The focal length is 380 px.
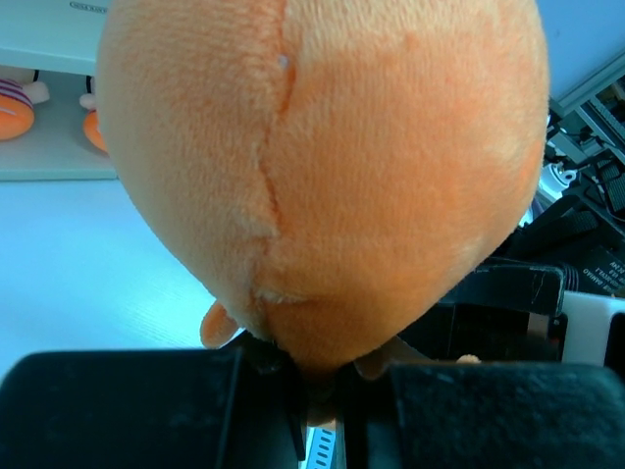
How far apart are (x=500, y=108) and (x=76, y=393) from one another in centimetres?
7.3

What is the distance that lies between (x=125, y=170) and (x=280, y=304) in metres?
0.04

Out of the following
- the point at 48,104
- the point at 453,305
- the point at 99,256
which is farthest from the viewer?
the point at 48,104

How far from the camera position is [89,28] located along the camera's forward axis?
0.43 m

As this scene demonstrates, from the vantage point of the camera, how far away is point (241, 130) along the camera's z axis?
62 millimetres

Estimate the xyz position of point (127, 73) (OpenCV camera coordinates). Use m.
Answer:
(-0.033, -0.028, 0.067)

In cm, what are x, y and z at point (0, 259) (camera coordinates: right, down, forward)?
(-39.4, 3.2, 48.4)

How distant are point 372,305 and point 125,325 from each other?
0.54m

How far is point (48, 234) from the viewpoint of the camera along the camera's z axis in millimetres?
526

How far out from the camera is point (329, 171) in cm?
6.2

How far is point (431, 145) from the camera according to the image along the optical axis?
0.06 meters

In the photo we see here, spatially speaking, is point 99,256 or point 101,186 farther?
point 101,186

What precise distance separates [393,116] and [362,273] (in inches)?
1.07

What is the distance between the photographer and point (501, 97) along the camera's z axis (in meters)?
0.07

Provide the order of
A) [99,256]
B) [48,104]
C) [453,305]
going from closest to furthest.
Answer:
[453,305] < [99,256] < [48,104]

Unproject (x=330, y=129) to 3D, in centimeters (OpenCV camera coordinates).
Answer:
(0.3, -1.7, 6.0)

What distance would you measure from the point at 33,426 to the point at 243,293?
0.04 meters

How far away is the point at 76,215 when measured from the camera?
557 millimetres

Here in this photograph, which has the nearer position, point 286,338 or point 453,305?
point 286,338

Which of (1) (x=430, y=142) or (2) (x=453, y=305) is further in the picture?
(2) (x=453, y=305)

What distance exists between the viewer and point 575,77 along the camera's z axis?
0.80 meters

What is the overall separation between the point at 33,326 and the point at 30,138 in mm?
267

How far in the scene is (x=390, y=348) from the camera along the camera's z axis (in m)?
0.08
